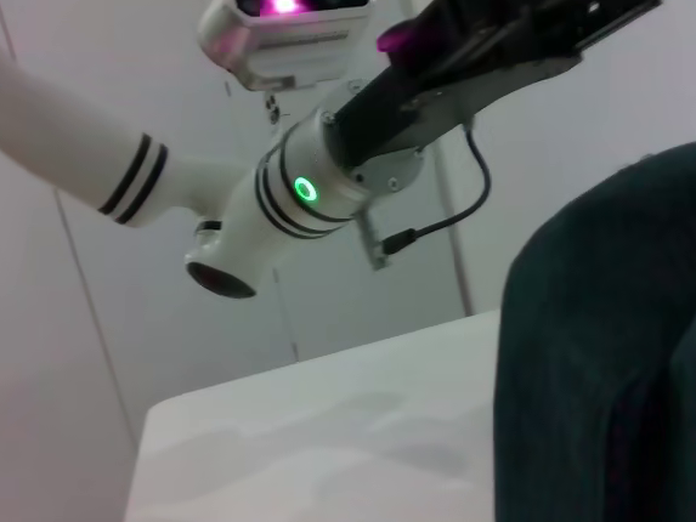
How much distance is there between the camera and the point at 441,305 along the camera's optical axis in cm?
136.0

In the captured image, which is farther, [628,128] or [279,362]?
[279,362]

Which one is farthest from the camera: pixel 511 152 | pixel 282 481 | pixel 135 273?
pixel 135 273

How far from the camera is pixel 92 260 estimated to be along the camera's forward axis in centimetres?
125.0

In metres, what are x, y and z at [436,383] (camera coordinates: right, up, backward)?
(0.073, -0.101, -0.608)

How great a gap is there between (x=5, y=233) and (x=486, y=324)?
0.848 metres

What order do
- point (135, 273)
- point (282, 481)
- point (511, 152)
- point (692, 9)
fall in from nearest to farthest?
point (282, 481), point (692, 9), point (511, 152), point (135, 273)

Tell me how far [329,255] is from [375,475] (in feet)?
2.866

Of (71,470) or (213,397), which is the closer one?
(213,397)

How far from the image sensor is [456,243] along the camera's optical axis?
1347mm

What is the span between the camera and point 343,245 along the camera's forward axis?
4.321 ft

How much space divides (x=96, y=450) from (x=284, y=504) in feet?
3.162

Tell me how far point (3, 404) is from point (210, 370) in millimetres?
348

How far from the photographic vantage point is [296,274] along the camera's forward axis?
1.310 metres

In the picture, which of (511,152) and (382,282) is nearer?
(511,152)

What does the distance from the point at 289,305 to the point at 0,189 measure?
20.15 inches

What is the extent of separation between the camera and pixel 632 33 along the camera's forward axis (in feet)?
2.342

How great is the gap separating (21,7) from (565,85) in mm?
858

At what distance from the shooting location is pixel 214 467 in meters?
0.516

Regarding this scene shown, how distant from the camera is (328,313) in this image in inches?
52.34

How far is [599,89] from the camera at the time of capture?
2.594ft

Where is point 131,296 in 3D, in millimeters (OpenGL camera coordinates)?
(-372, -62, -1268)

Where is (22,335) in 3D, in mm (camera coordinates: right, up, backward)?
(-548, -126, -1245)
